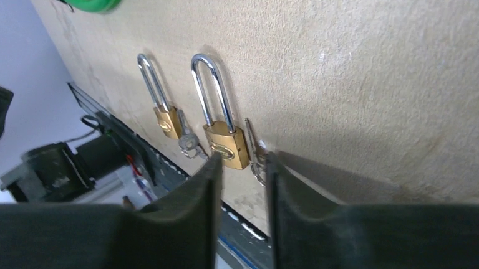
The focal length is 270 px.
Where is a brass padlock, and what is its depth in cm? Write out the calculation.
Position in the image: (226, 140)
Opposite edges: (198, 54), (236, 169)
Size in pixels = √((236 − 198)² + (169 − 54)²) = 121 px
Real size ≈ 7.5 cm
Depth = focal length × real size / size in pixels = 270 × 7.5 / 121 = 16.7 cm
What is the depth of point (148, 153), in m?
0.368
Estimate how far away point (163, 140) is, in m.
0.302
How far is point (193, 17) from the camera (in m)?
0.146
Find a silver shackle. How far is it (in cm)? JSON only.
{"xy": [200, 58], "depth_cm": 15.2}
